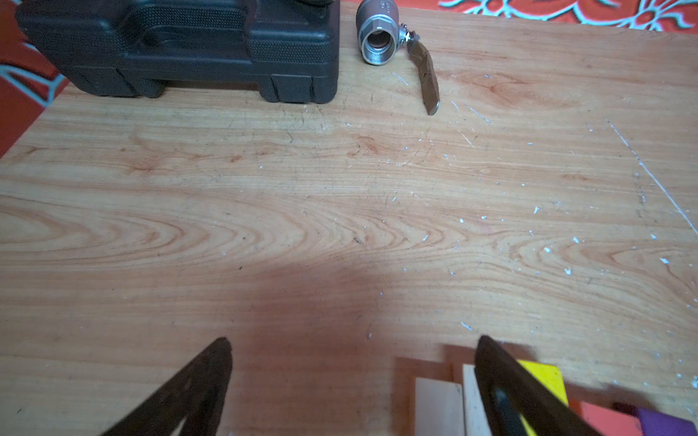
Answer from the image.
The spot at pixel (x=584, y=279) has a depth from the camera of 0.172 metres.
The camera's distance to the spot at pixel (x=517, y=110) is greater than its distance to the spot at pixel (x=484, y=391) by 0.169 metres.
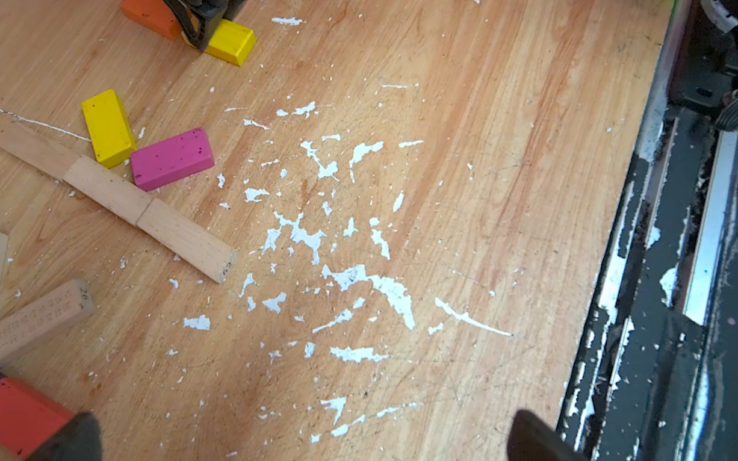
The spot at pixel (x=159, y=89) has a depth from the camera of 0.323 metres.
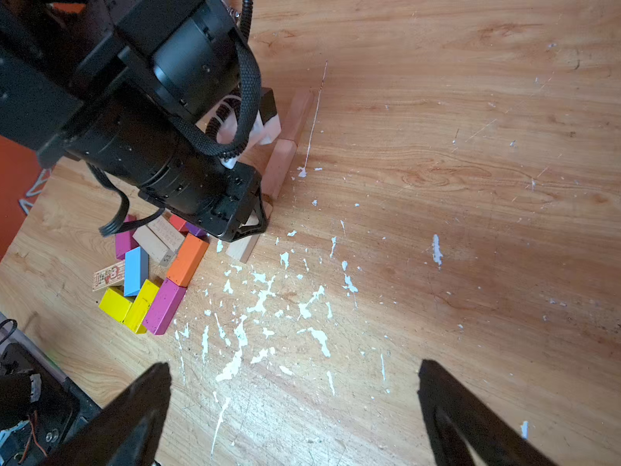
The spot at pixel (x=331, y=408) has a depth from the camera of 0.251 metres.
